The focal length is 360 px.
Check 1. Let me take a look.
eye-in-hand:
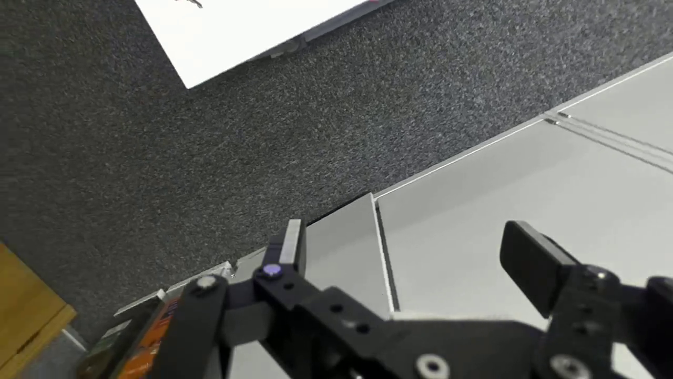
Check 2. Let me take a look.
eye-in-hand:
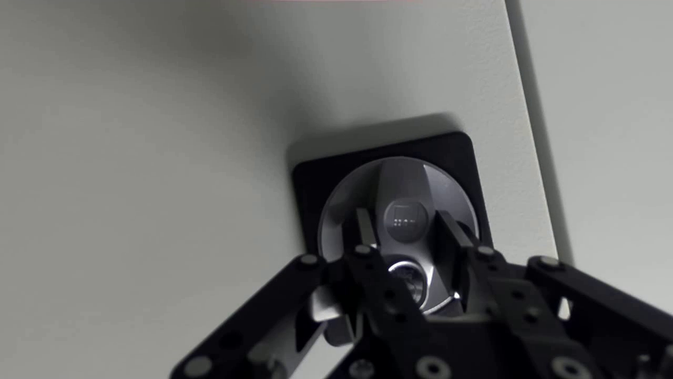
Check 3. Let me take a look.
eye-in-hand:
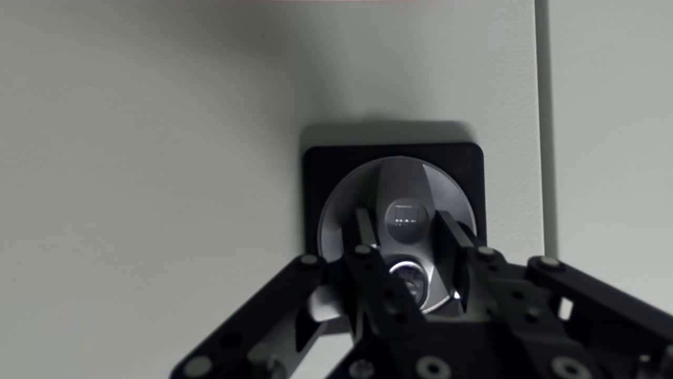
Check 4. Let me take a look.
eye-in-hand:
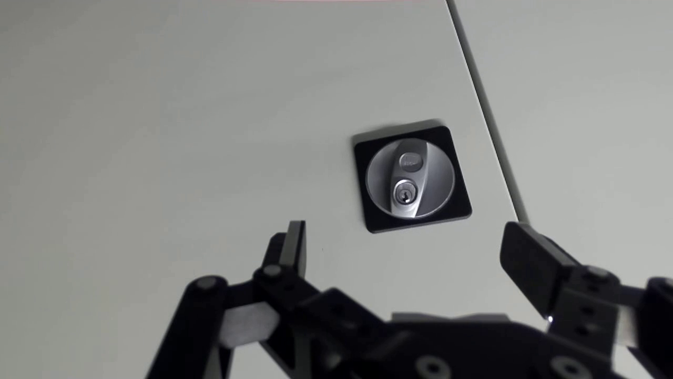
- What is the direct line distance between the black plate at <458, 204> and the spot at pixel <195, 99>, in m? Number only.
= 0.29
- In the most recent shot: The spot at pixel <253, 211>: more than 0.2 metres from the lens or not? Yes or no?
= yes
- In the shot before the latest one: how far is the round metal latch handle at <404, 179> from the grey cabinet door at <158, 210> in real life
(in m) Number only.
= 0.11
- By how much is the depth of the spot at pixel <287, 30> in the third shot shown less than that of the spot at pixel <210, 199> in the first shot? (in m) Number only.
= 1.24
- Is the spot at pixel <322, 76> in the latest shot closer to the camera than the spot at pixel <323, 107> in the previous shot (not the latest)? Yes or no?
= no
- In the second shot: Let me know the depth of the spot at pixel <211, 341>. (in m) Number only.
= 0.08
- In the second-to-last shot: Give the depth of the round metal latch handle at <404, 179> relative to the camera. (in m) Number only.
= 0.16
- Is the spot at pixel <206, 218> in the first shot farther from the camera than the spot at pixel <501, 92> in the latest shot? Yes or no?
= yes
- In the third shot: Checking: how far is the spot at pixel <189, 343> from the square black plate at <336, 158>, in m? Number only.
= 0.11
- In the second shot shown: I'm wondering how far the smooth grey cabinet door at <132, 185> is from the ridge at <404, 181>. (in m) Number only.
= 0.12
